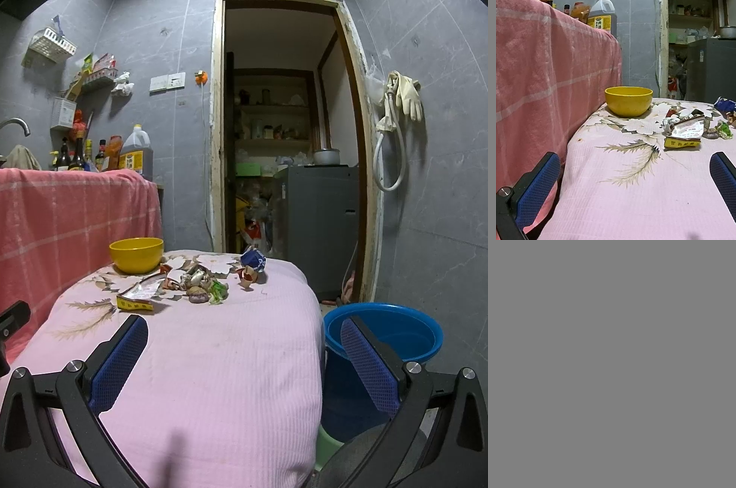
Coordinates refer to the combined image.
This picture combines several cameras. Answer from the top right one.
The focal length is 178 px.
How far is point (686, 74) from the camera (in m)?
1.79
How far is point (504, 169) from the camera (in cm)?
15.6
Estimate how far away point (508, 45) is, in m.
0.15
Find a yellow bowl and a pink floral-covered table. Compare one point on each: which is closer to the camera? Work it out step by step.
Yellow bowl: pixel (628, 100), depth ≈ 45.6 cm
Pink floral-covered table: pixel (646, 197), depth ≈ 18.9 cm
Depths: 18.9 < 45.6
Closer to the camera: pink floral-covered table
